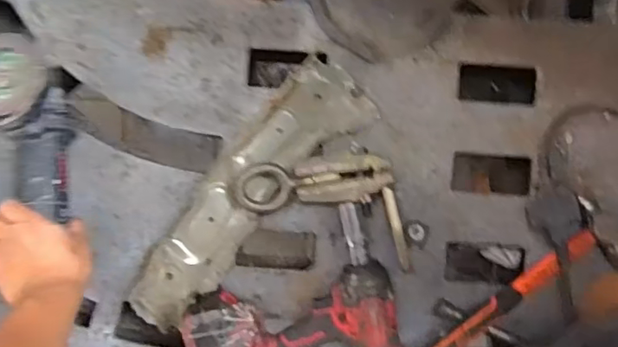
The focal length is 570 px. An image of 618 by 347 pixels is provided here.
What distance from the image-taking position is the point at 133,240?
2.556 ft

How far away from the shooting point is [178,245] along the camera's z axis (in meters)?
0.749

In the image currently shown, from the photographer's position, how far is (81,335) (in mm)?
775

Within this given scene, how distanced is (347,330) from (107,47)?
0.498 meters

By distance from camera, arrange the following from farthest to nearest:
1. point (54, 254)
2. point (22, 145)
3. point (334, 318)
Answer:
1. point (334, 318)
2. point (22, 145)
3. point (54, 254)

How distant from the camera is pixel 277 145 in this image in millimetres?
763

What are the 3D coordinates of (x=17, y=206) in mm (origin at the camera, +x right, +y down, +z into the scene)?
(-316, 36, 613)

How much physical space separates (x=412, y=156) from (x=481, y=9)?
22.5 centimetres

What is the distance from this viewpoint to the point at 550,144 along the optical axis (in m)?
0.796

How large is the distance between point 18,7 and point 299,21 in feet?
1.290

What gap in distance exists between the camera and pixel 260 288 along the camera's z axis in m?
0.791

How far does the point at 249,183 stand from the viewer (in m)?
0.767

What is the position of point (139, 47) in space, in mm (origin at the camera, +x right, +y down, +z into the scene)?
(-233, -174, 779)

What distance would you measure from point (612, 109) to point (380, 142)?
325mm

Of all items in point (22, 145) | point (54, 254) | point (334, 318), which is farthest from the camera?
point (334, 318)

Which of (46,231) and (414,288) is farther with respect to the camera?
(414,288)

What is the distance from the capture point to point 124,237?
78.2 centimetres

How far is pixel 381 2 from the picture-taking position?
30.52 inches

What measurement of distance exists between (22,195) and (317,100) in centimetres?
38.0

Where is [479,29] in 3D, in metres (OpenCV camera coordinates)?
(0.232, -0.196, 0.774)

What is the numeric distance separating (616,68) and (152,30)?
638 mm

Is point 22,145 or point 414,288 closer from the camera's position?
point 22,145
